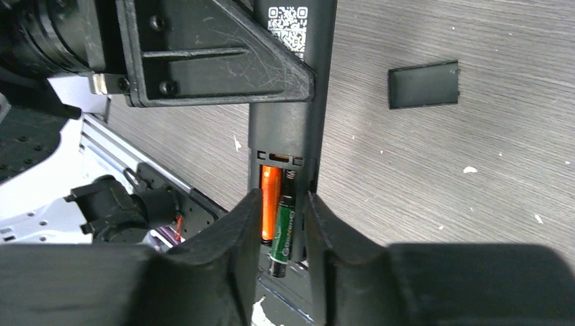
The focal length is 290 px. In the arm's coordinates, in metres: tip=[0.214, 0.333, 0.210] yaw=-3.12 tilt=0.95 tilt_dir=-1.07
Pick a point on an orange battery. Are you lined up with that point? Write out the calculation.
Orange battery: pixel (272, 172)
Where the gripper would land if lowered straight down: (286, 196)
Offset right in the picture ≈ -0.006 m
Offset up in the picture ≈ 0.012 m
Picture right, in the arm's axes = (cos(yaw), sin(yaw)) = (cos(-3.12), sin(-3.12)) = (-1.000, -0.022)
Picture up, in the arm's axes = (-sin(yaw), cos(yaw)) = (0.022, -1.000)
Move = offset right * picture right + offset up * picture up = -0.006 * (-1.000, -0.022) + 0.012 * (0.022, -1.000) = (0.006, -0.012) m
Goal = tip + move = (0.214, 0.333) + (0.006, -0.012) = (0.220, 0.321) m
Distance to move = sqrt(0.006^2 + (-0.012)^2) = 0.013 m
Lined up (within 0.02 m)? 0.013 < 0.02, so yes
